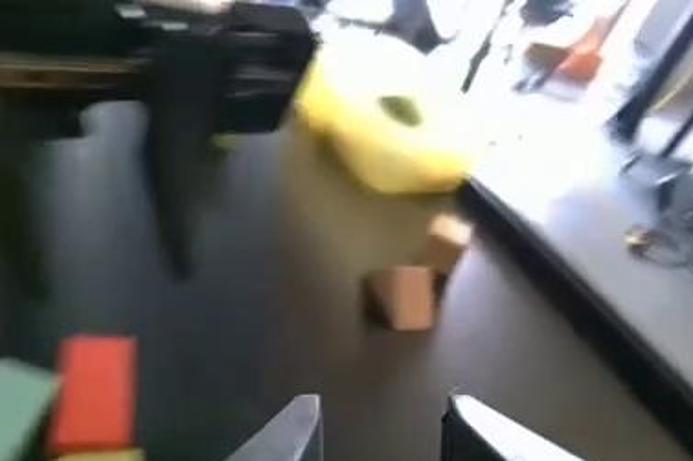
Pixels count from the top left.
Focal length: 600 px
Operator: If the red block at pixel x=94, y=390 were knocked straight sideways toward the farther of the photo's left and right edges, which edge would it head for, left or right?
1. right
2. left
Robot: 1
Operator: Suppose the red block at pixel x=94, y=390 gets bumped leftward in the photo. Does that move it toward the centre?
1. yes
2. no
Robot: 2
